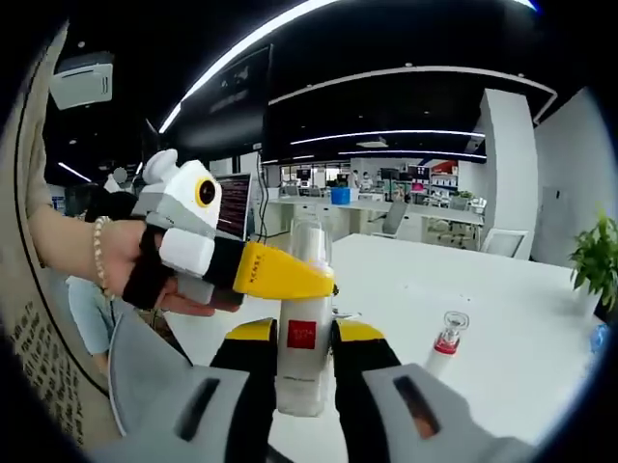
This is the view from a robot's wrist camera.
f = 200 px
How far apart are the red collar at pixel (445, 348) and the white pump bottle at pixel (301, 371) in real space, point to point? Report lengths in centimetres. Answer in JSON.
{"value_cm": 23.2}
Along the viewing direction, how far away is the white pump bottle at pixel (301, 371)? Report lengths in centimetres. Answer in JSON.
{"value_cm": 8.5}
is the red collar at pixel (445, 348) more distant from the lens than the spot at pixel (372, 252)
Answer in JSON.
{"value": false}
Can you tell how much farther the camera is from the spot at pixel (437, 124) than from the spot at pixel (214, 253)? Report lengths in centimetres. Answer in JSON.
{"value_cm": 334.2}
In terms of distance from the camera, does the spot at pixel (401, 125) exceed the spot at pixel (420, 346)? Answer in JSON.
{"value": true}
Q: distance between the spot at pixel (214, 253) and the spot at pixel (437, 124)? Report lengths in centimetres. Answer in JSON.
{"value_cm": 513.5}
If you stretched a string from the spot at pixel (372, 252) straight to the spot at pixel (420, 346), how long would it be? Report lengths in centimetres. Answer in JSON.
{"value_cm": 63.9}
